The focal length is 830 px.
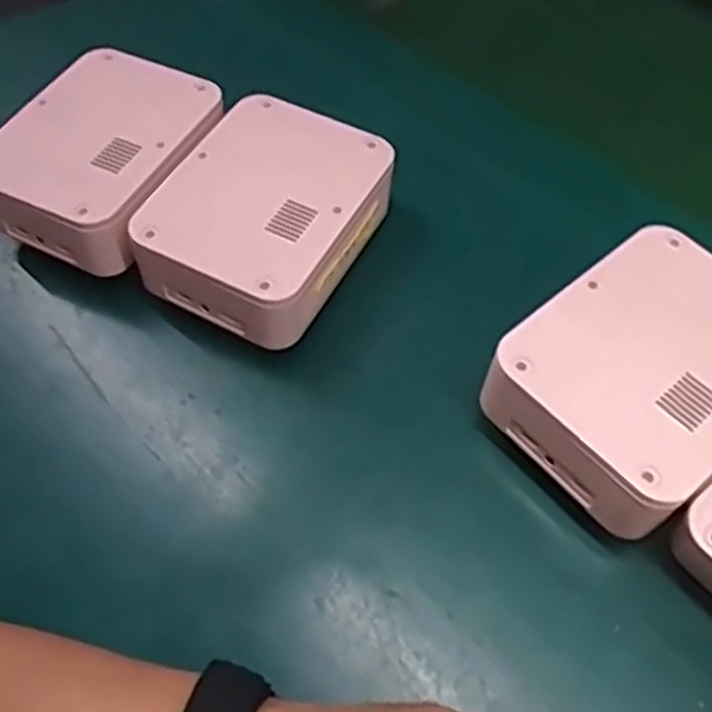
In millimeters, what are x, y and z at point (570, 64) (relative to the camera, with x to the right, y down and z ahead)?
(180, -245, 698)

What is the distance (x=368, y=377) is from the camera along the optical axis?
440mm

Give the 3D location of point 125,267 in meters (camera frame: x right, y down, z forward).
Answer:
(-0.126, -0.049, 0.445)

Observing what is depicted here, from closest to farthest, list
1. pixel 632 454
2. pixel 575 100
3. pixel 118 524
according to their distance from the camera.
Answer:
1. pixel 632 454
2. pixel 118 524
3. pixel 575 100

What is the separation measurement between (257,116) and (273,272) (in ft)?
0.37

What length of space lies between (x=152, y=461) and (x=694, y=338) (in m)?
0.26

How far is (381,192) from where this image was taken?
1.460 feet

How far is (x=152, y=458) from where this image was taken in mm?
417

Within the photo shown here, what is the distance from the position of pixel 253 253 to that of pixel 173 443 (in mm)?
106

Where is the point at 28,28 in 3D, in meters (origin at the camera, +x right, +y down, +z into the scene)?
(-0.244, -0.244, 0.592)

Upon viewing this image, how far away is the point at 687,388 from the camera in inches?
14.49

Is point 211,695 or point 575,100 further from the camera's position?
point 575,100

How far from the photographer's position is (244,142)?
44.8 centimetres

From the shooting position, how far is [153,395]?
42.9 cm

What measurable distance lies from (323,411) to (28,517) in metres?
0.16

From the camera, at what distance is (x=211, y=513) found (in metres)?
0.41

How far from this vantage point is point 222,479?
0.41 metres

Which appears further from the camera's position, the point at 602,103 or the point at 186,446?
the point at 602,103

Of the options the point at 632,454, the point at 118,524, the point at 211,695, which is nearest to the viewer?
the point at 211,695

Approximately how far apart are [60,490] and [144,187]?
0.16 metres

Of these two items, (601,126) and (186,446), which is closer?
(186,446)

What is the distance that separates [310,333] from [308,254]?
0.159 feet

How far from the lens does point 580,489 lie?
0.38 meters
